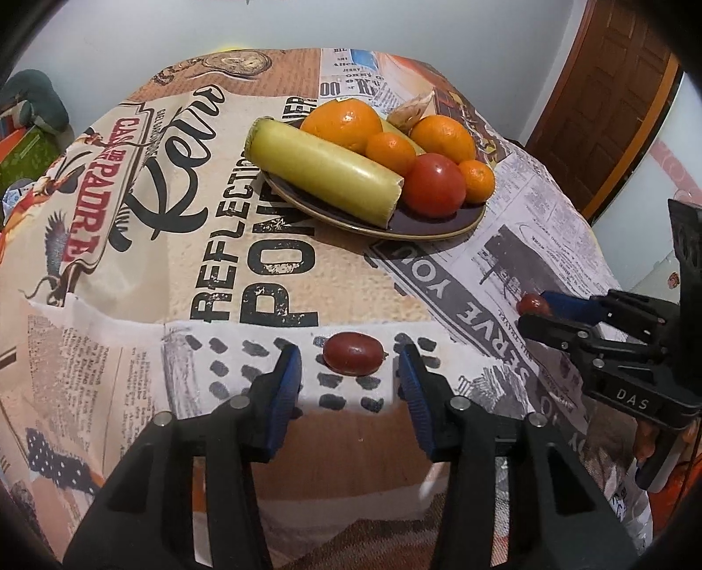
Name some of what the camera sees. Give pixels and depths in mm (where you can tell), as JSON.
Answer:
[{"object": "wooden door", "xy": [614, 88]}, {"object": "red tomato", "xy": [433, 185], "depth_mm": 167}, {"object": "dark plate", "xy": [421, 226], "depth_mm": 182}]

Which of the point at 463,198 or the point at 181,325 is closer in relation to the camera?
the point at 181,325

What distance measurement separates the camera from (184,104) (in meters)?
0.239

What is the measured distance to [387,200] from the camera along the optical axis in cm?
14.7

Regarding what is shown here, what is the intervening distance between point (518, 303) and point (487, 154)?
0.224 meters

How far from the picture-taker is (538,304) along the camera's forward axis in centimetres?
15.6

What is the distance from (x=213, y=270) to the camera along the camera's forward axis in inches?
5.61

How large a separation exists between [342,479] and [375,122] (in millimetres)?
220

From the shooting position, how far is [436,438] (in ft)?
0.209

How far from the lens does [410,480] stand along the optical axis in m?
0.095

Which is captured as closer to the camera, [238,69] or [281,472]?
[281,472]

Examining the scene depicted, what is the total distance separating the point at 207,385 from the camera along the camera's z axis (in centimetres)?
10.9

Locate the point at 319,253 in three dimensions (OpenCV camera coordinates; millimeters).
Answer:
(-20, -18, 164)

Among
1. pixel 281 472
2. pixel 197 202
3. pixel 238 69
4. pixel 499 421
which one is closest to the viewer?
pixel 499 421

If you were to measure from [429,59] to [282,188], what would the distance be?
150.0 centimetres

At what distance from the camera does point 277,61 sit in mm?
358

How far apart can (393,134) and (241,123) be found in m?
0.196

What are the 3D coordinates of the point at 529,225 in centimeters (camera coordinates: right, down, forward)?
(18.1, -5.8, 22.7)
